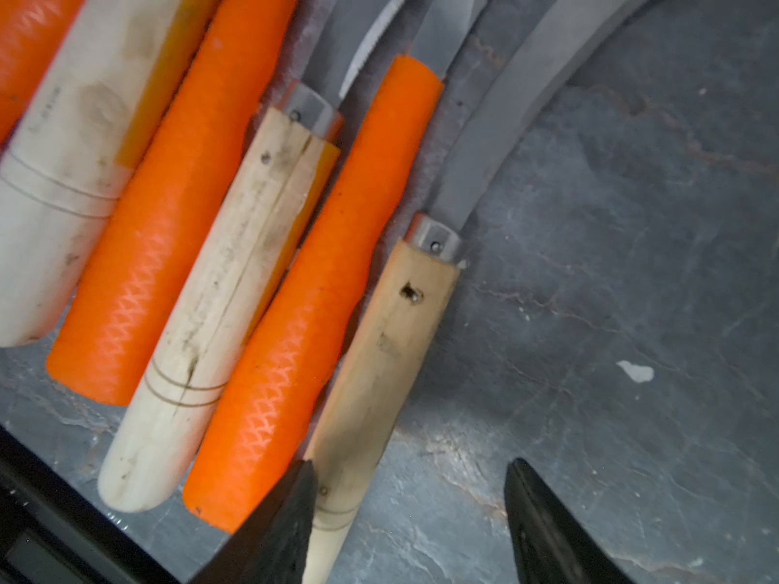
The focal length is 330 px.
distance from camera to the end grey-bladed small sickle at 380,349? Round it.
around 9 cm
vertical offset of the end grey-bladed small sickle at 380,349 from the tool axis in the gripper frame? Round it.
up by 3 cm
How big is the sideways gap from the hand to the end grey-bladed small sickle at 380,349, and which way? Round it.
left by 1 cm
